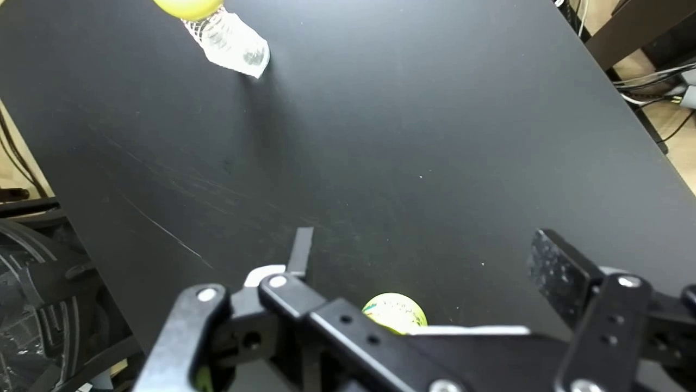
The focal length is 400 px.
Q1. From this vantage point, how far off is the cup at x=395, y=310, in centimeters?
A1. 42.6 centimeters

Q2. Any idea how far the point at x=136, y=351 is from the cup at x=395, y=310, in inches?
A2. 30.0 inches

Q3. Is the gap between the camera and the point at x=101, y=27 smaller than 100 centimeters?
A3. Yes

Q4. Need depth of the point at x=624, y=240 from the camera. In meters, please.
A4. 0.414 meters

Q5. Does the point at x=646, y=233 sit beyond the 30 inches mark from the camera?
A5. No

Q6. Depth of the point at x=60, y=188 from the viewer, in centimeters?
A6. 61.1 centimeters

